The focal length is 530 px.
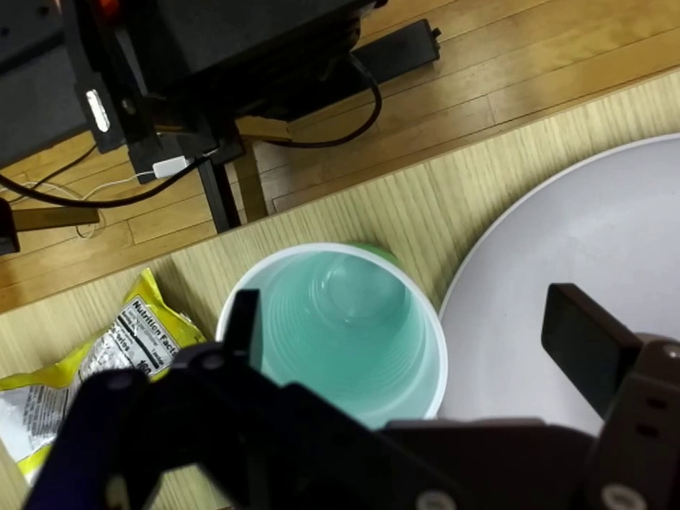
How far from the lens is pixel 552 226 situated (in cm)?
30.6

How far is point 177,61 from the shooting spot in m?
0.266

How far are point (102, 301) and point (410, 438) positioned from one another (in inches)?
12.55

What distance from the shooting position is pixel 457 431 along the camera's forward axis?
0.097 meters

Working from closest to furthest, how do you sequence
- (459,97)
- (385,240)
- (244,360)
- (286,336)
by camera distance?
1. (244,360)
2. (286,336)
3. (385,240)
4. (459,97)

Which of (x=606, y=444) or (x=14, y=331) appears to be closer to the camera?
(x=606, y=444)

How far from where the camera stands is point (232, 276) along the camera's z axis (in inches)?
13.39

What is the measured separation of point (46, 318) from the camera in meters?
0.365

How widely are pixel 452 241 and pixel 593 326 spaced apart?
0.182 m

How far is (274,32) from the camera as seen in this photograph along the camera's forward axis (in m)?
0.259

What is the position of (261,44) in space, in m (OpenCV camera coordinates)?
(-0.039, -0.106, 0.262)

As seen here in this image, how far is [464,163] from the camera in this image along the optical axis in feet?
1.016

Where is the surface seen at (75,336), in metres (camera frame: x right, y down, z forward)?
(-0.188, 0.058, 0.364)

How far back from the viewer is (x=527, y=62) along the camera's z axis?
95.7 centimetres

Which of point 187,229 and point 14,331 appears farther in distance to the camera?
point 187,229

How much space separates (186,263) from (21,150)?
0.383ft

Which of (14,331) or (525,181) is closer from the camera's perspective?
(525,181)

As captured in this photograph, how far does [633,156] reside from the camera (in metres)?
0.290

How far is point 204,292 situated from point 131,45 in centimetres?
15.6

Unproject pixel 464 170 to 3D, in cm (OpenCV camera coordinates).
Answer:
(7.1, -4.9, 31.0)

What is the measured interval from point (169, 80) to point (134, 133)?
0.049m

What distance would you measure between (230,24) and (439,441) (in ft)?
0.767

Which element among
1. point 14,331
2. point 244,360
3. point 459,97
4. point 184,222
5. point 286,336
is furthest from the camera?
point 184,222
